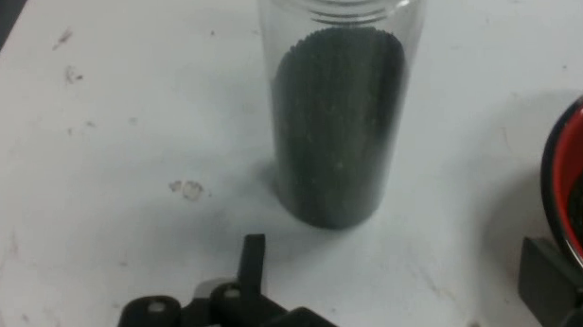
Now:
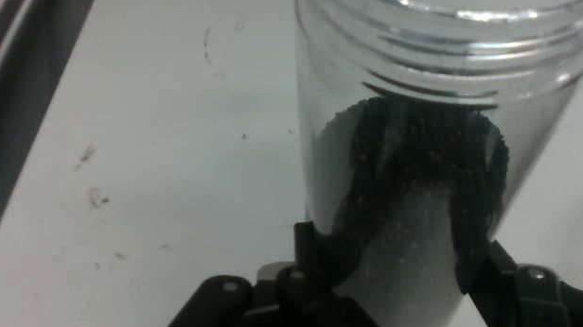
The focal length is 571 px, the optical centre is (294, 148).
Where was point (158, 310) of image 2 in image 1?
[123, 170]
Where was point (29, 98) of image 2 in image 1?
[7, 1]
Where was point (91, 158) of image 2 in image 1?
[68, 40]
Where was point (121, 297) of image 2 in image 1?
[91, 157]
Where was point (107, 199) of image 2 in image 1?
[81, 77]
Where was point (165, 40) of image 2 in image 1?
out of view
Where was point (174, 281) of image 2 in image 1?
[139, 148]
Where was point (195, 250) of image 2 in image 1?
[159, 125]
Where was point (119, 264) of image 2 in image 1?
[90, 130]
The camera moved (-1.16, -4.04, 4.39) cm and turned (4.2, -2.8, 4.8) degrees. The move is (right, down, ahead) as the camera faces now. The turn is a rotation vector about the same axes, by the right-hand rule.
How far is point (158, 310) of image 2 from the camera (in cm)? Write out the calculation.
In image 1: (123, 170)
Lens distortion: small
With the camera's turn undone = (123, 170) rotated by (-4.2, 2.8, -4.8) degrees = (156, 225)
Disparity in y = 225 − 310 = -85 px
Pixels from centre = 225 − 148 = 77 px
Depth = (focal length × move down − pixels from centre × move ahead) / disparity = (571 × (-4.04) − 77 × 4.39) / (-85) = (-2306.84 − 338.03) / (-85) = -2644.87 / (-85) = 31.1 cm
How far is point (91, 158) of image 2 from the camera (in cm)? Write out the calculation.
In image 1: (68, 40)
Lens distortion: small
With the camera's turn undone = (68, 40) rotated by (-4.2, 2.8, -4.8) degrees = (95, 102)
Disparity in y = 102 − 158 = -56 px
Pixels from centre = 102 − 148 = -46 px
Depth = (focal length × move down − pixels from centre × move ahead) / disparity = (571 × (-4.04) − (-46) × 4.39) / (-56) = (-2306.84 − (-201.94)) / (-56) = -2104.9 / (-56) = 37.6 cm
